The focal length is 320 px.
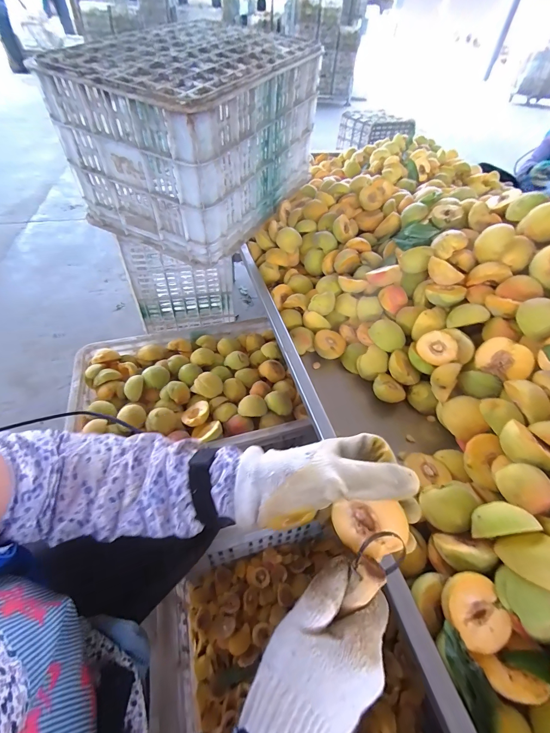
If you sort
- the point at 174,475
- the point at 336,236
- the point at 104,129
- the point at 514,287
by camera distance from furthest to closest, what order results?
the point at 336,236 > the point at 104,129 > the point at 514,287 > the point at 174,475

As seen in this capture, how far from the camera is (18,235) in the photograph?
5.374 feet

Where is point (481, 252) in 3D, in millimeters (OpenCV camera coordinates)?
(346, -191, 539)

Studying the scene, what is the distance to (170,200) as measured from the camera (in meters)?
0.588

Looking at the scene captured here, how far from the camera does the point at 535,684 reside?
268mm

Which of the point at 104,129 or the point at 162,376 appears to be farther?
the point at 162,376

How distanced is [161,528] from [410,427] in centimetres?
42.5

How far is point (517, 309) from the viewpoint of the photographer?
46.7 centimetres

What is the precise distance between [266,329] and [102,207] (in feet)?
1.566

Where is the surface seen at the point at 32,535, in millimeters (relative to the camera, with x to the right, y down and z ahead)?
(-212, 147, 280)

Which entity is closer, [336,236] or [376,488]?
[376,488]

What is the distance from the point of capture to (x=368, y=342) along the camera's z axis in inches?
22.52

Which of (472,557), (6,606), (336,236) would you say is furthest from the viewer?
(336,236)

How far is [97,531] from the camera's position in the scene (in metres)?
0.295

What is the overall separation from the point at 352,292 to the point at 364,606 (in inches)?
20.67

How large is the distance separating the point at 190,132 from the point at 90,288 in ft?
3.695

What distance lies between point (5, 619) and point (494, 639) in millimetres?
380

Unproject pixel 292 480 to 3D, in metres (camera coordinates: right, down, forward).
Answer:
(0.014, 0.089, 0.250)

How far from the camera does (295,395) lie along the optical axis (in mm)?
733

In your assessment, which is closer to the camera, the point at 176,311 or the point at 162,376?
the point at 162,376

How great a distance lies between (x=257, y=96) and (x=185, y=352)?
0.541 metres

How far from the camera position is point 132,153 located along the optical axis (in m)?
0.541

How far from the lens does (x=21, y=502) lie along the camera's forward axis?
0.259m
